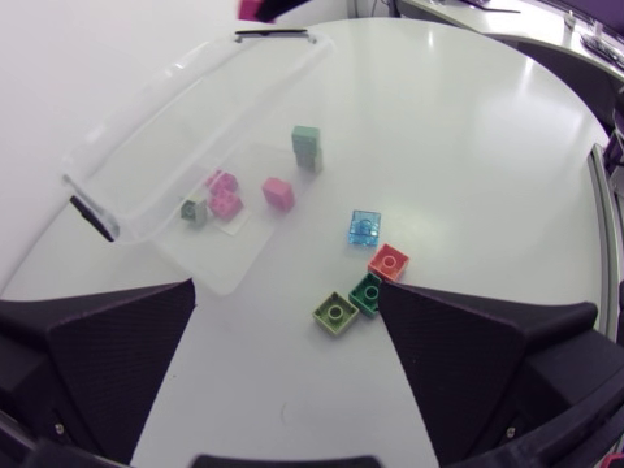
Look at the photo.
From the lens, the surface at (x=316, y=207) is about 363 millimetres away.
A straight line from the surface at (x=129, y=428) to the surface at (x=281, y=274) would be 266 millimetres long.
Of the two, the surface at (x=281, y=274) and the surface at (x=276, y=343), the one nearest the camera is the surface at (x=276, y=343).
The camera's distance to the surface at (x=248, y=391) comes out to 250 millimetres.
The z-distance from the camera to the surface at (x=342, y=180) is 382 millimetres.
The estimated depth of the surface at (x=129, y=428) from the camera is 53 millimetres.
